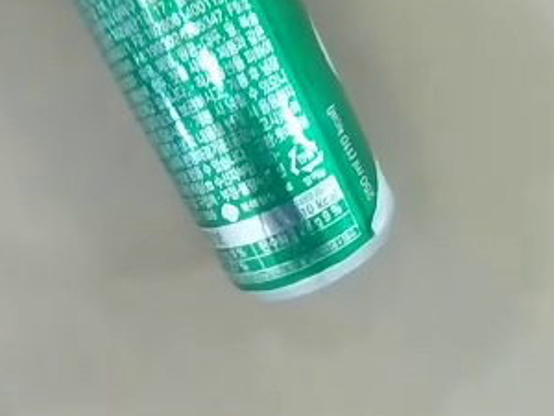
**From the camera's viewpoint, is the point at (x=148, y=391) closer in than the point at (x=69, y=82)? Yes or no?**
no

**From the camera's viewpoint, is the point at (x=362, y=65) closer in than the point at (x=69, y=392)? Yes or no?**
yes

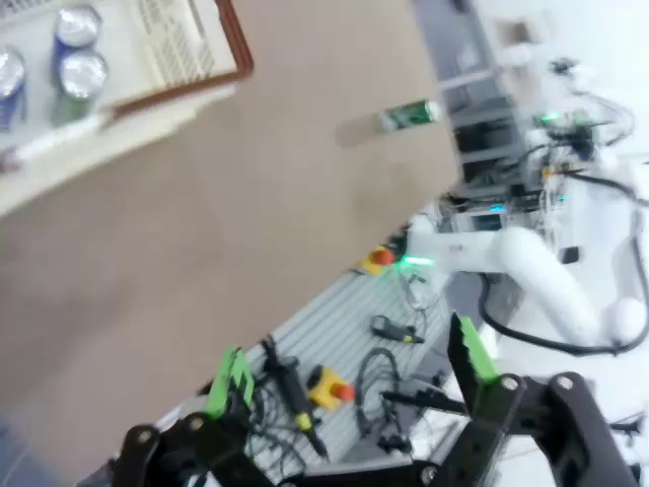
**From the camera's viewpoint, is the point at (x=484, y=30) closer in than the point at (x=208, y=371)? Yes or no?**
no

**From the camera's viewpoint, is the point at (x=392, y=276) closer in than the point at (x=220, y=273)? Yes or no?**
no

